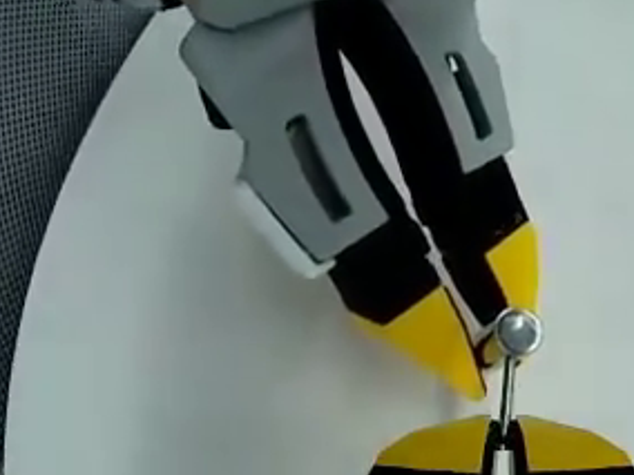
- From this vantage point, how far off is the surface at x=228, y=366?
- Its depth is about 17.5 centimetres.
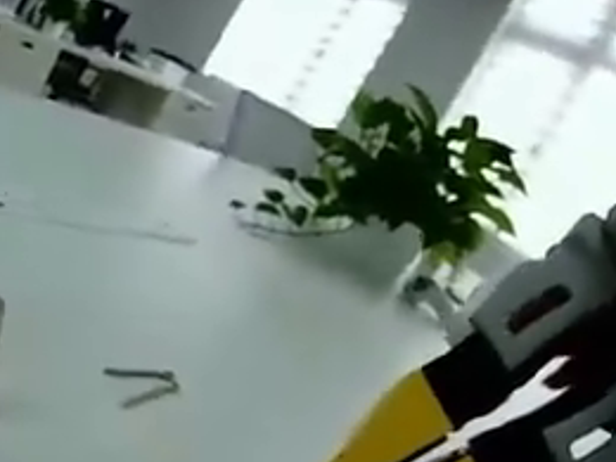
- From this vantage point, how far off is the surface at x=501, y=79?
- Its depth is about 269.6 centimetres.
